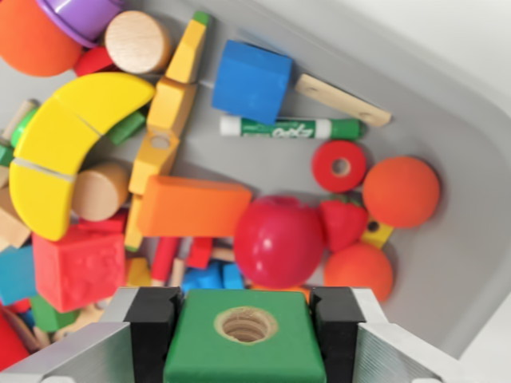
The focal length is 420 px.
- Would a line sliding down from the top of the photo reach the ball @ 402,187 before the lettered cube @ 81,266?
- Yes
- A robot computes the horizontal offset from the lettered cube @ 81,266 to the ball in image pixels, with x increasing rightward. Is that offset positive or negative?
- Positive
- After turning this image a quarter turn counterclockwise, is the ball above or below the lettered cube @ 81,266?
- Above
